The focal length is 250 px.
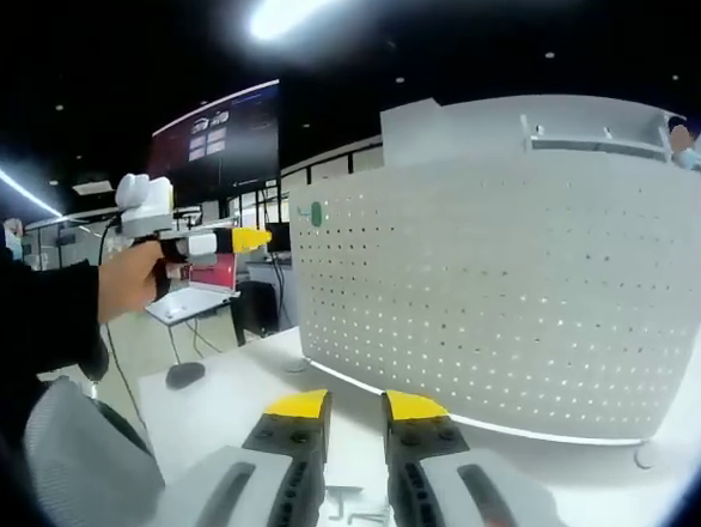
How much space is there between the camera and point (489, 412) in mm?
271

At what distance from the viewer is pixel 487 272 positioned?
0.27 meters

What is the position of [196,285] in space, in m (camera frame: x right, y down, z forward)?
(-0.586, 0.080, 0.836)

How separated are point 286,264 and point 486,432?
2604mm

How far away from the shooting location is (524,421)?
23.5 cm

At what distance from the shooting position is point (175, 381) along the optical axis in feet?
1.30

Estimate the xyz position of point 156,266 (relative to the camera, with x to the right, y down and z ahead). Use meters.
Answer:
(-0.233, 0.001, 0.238)

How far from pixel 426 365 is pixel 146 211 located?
1.356 ft

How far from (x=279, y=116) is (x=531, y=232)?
69.0 cm

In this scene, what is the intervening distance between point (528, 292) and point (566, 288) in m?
0.05

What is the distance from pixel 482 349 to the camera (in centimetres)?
27.8

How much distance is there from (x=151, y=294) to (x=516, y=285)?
1.396 feet

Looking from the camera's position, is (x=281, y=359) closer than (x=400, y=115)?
Yes

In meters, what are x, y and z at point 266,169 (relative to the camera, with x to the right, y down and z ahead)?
(-0.229, -0.258, 0.631)

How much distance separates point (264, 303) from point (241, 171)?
7.176ft

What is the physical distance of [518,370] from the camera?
0.24 meters

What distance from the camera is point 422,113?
8.582 feet

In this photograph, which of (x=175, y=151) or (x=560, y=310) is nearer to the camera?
(x=560, y=310)

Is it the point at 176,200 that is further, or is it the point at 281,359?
the point at 176,200

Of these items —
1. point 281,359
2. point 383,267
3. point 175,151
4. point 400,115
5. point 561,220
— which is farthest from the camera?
point 400,115

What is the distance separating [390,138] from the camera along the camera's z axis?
9.508 feet

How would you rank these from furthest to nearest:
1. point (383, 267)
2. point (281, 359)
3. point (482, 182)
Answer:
1. point (281, 359)
2. point (383, 267)
3. point (482, 182)

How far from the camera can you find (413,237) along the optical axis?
329 millimetres
